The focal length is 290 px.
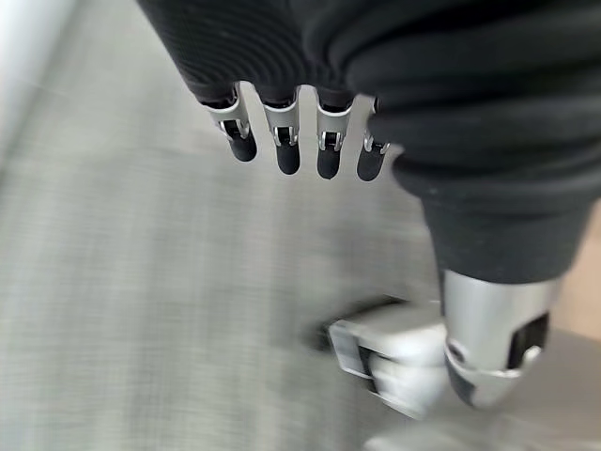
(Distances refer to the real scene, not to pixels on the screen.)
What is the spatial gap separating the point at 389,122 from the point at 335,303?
0.493 meters

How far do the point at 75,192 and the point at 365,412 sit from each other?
28.05 inches

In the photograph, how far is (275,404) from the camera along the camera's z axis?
49.9cm

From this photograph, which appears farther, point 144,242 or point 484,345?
point 144,242

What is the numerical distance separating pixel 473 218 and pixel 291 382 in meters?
0.511

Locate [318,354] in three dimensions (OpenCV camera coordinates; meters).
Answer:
(0.021, 0.199, 0.515)

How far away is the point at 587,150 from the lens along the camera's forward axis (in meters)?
0.050

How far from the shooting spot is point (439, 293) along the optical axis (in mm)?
528

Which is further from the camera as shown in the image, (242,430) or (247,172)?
(247,172)

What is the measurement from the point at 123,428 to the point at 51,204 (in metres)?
0.468

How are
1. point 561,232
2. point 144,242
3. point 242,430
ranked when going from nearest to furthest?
point 561,232 → point 242,430 → point 144,242

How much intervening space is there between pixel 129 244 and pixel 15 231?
24.8 cm

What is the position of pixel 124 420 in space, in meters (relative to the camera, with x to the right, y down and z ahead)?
(-0.310, 0.306, 0.502)

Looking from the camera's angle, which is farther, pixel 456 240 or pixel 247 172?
pixel 247 172

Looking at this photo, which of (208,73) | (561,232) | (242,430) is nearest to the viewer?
(561,232)

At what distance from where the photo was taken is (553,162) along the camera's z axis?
0.052m

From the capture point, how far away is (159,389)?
1.684 feet

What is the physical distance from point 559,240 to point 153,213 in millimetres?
654

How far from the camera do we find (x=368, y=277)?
1.784ft

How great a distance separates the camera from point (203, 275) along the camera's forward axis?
561mm

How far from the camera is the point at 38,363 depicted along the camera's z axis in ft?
1.742

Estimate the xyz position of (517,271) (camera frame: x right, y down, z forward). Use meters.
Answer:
(0.047, 0.007, 0.067)

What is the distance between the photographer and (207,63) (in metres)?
0.081
